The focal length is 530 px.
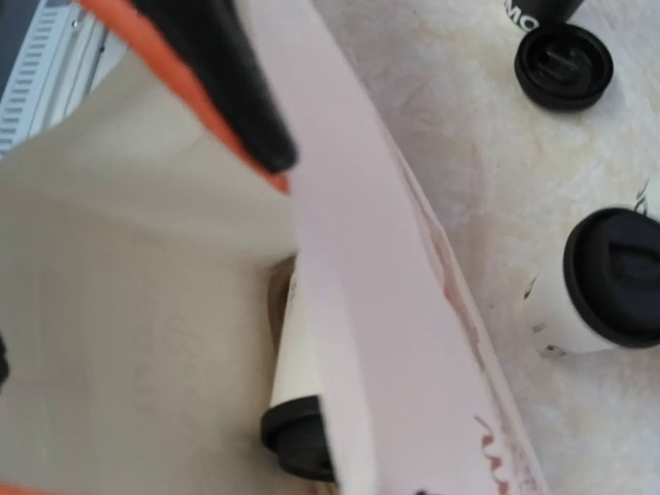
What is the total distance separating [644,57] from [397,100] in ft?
0.980

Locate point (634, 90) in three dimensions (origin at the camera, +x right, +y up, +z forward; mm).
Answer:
(320, 163, 484)

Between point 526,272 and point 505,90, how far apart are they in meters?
0.181

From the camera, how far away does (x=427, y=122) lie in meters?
0.448

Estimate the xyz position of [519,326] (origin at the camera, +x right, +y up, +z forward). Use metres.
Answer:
(0.149, -0.060, 0.387)

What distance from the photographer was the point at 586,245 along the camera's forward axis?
11.25 inches

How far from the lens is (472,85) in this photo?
0.468 m

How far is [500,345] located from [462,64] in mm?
265

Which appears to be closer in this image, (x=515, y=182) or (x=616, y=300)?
(x=616, y=300)

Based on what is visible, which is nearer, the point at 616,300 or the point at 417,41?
the point at 616,300

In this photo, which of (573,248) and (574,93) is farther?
(574,93)

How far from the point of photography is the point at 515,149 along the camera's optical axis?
0.445m

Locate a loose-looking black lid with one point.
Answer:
[562, 64]

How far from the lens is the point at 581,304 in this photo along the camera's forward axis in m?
0.280

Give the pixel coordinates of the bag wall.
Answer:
[356,309]

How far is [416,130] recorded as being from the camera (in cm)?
44.5

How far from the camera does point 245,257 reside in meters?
0.342

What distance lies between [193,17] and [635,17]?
2.087ft

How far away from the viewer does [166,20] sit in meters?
0.072
